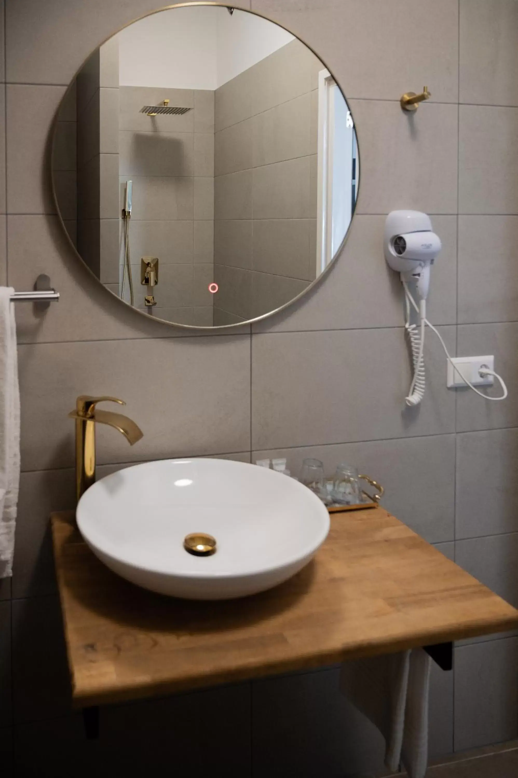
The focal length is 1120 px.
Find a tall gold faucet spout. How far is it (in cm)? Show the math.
Position in the image: (88, 435)
Edge pixels: (77, 499), (109, 397)
Size in the image = √((109 - 77)² + (499 - 397)²) = 107 px
True size ≈ 18.5 cm
Depth = focal length × true size / size in the image = 1120 × 18.5 / 107 = 193.6 cm
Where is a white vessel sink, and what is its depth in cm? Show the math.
Position in the image: (212, 508)
Edge pixels: (77, 520), (327, 531)
Size in the image = √((327 - 77)² + (531 - 520)²) = 250 px
True size ≈ 42.2 cm
Depth = focal length × true size / size in the image = 1120 × 42.2 / 250 = 189.1 cm
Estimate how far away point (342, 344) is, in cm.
217.5
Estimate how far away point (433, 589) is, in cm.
177.8
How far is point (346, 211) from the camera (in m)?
2.124
